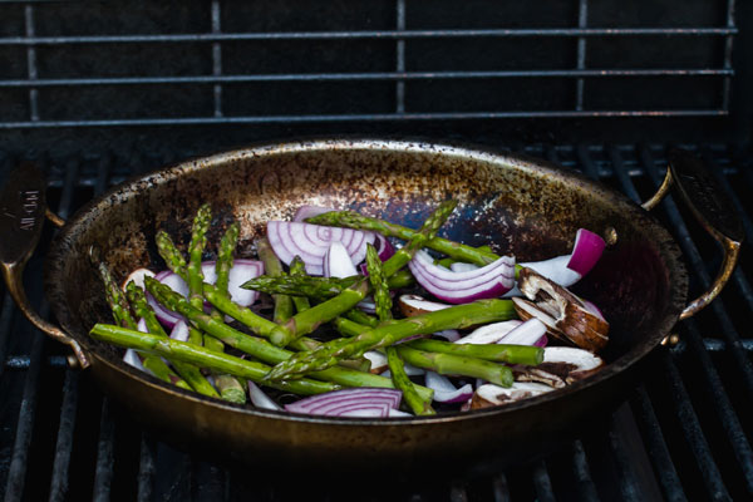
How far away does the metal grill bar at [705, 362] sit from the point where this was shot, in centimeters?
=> The camera is 70.5 cm from the metal grill bar at [705, 362].
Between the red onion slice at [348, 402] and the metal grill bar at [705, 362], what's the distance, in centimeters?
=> 22.0 cm or so.
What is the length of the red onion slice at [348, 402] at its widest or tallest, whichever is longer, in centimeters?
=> I'd put the red onion slice at [348, 402] at 5.7 cm.
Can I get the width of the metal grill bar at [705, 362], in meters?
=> The metal grill bar at [705, 362]: about 0.008 m.
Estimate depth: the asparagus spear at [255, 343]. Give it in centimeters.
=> 64.1 cm, roughly.
